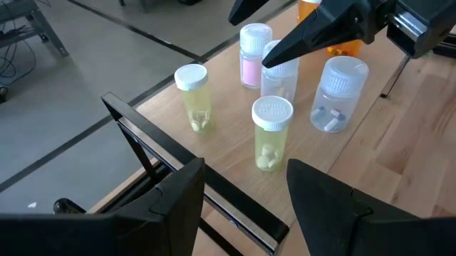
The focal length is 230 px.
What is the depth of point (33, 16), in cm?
221.4
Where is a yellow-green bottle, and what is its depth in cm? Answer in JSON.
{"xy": [190, 75], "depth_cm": 18.5}
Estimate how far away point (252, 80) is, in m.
0.26
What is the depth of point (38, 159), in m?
1.52
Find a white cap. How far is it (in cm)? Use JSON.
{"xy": [271, 107], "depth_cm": 15.1}
